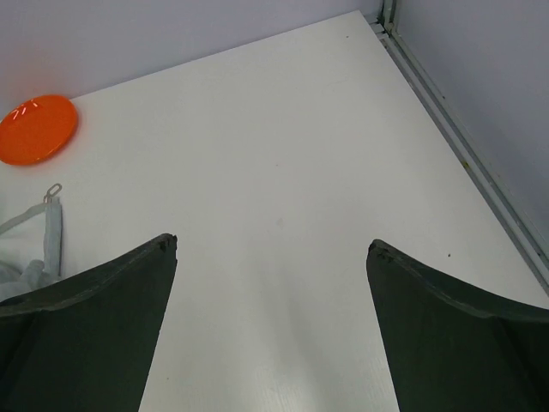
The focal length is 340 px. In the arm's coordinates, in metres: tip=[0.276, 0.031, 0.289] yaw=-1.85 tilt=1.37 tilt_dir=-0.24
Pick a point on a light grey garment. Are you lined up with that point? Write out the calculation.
Light grey garment: at (40, 274)
Spot straight below the gripper: (313, 331)
Error right in the picture ≈ -0.354 m
Error up in the picture ≈ 0.069 m
Picture right, in the arm's axes = (cos(yaw), sin(yaw)) = (cos(-1.85), sin(-1.85)) = (-0.276, -0.961)
Picture up, in the arm's axes = (-sin(yaw), cos(yaw)) = (0.961, -0.276)
Move = error right × picture right + error up × picture up = -0.354 × (-0.276, -0.961) + 0.069 × (0.961, -0.276) = (0.164, 0.321) m
Goal = tip + move = (0.276, 0.031) + (0.164, 0.321) = (0.440, 0.352) m
Length of the move = √(0.164² + 0.321²) = 0.360 m
Lined up (within 0.02 m)? 0.360 ≥ 0.02, so no
